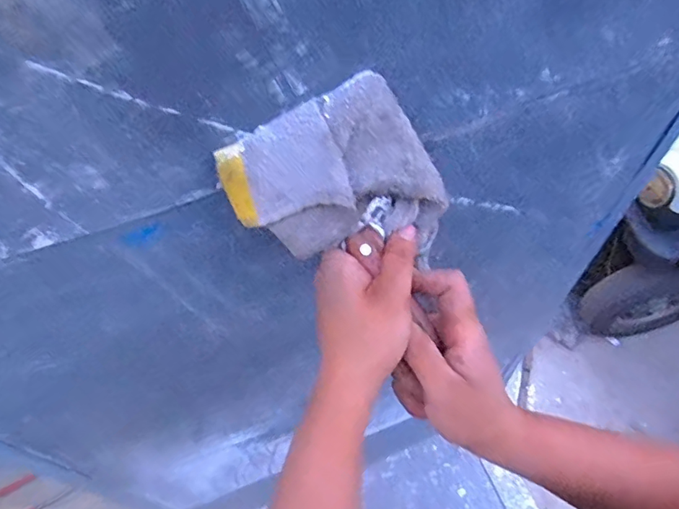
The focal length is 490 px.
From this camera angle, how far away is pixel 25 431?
21.62 inches

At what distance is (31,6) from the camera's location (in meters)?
0.234

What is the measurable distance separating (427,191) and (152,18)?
0.192 m

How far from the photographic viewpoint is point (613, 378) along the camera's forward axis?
1897 mm

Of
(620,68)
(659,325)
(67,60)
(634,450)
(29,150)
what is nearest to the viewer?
(67,60)

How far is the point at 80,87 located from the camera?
0.271m

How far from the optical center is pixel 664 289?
177.2 centimetres

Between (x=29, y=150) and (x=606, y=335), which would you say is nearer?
(x=29, y=150)

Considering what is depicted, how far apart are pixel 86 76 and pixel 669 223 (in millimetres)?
1769

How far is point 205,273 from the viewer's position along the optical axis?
439 millimetres

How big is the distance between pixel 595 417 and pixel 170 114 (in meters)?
2.016

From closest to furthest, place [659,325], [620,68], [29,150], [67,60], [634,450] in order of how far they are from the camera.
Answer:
[67,60] → [29,150] → [634,450] → [620,68] → [659,325]

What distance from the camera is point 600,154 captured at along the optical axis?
0.537 metres

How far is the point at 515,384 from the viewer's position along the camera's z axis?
6.077 ft

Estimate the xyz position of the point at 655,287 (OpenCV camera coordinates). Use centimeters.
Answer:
(113.1, 11.9, 177.1)

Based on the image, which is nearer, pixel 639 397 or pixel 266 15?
pixel 266 15

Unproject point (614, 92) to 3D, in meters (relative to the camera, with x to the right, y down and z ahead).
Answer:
(0.250, -0.147, 0.449)

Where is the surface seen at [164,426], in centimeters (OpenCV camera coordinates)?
(-24.8, 24.4, 70.0)

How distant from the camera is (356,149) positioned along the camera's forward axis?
33.1 centimetres

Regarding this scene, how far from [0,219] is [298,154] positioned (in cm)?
19.8

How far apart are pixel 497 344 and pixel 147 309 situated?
1.662m

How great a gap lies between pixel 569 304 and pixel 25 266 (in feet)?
6.184

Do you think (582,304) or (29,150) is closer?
(29,150)
